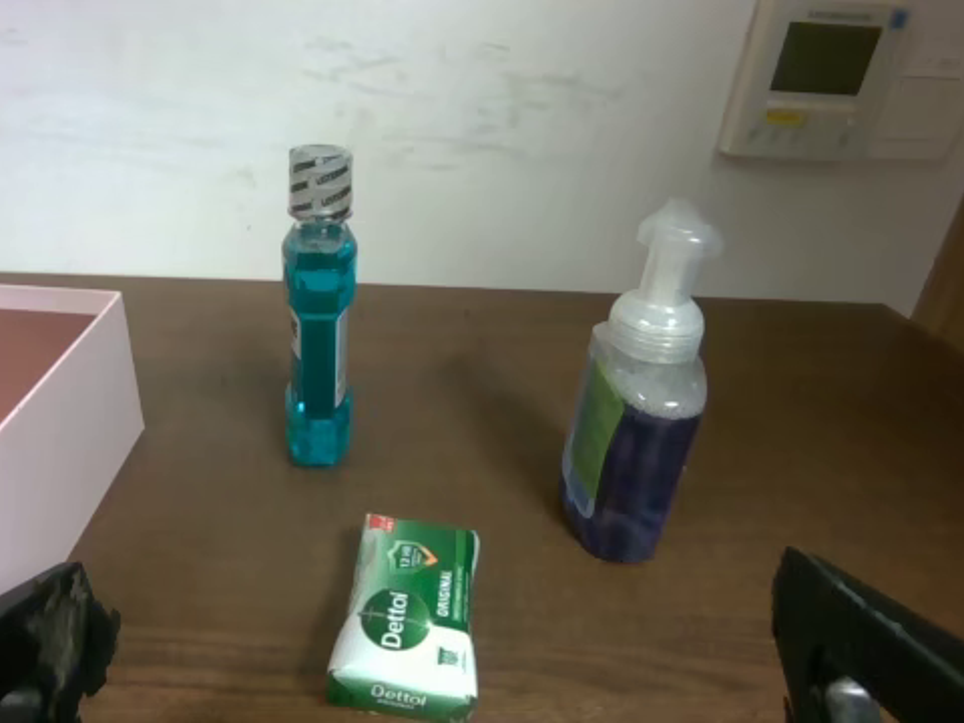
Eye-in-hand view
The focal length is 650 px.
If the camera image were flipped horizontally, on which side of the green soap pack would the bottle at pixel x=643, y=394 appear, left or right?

left

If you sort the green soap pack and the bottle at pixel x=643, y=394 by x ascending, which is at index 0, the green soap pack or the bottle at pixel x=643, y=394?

the green soap pack

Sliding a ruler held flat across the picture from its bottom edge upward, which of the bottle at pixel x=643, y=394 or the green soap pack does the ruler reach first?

the green soap pack

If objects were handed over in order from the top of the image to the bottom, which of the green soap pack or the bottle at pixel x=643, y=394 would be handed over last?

the green soap pack

